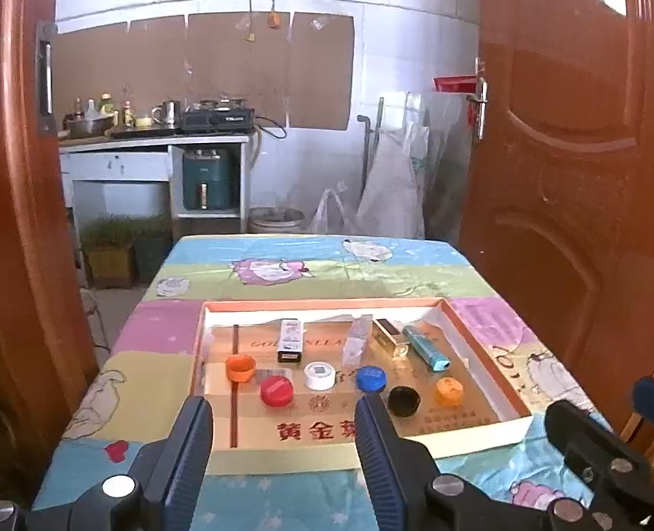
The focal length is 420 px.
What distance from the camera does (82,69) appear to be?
1868 mm

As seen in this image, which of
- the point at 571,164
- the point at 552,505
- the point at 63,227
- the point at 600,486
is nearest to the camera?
the point at 552,505

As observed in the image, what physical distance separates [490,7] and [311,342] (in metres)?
1.082

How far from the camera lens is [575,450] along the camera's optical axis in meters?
0.107

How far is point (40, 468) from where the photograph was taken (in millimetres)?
248

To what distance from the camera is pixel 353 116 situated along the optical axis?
217.5 cm

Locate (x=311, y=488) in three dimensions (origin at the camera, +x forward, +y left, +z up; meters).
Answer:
(0.280, 0.009, -0.167)

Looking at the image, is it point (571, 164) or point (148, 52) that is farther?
point (148, 52)

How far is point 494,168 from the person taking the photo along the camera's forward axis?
1057mm

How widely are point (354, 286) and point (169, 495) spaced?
54.4 cm

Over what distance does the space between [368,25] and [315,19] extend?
0.936ft

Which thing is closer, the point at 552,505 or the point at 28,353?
the point at 552,505

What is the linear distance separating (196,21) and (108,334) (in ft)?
5.467

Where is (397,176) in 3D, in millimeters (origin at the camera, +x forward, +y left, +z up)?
(1593, -280, 351)

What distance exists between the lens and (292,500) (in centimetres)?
26.8

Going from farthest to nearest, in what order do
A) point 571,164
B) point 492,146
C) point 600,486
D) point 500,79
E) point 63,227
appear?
point 492,146 > point 500,79 > point 571,164 > point 63,227 > point 600,486

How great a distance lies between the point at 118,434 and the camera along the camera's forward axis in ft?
0.986

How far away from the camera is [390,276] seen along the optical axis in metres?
0.656

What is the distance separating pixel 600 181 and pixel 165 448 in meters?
0.828

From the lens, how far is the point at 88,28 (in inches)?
70.23

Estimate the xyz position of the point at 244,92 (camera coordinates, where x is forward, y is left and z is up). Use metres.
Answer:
(2.056, 0.423, 0.937)

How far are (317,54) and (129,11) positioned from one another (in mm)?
1085

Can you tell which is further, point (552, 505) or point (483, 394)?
point (483, 394)
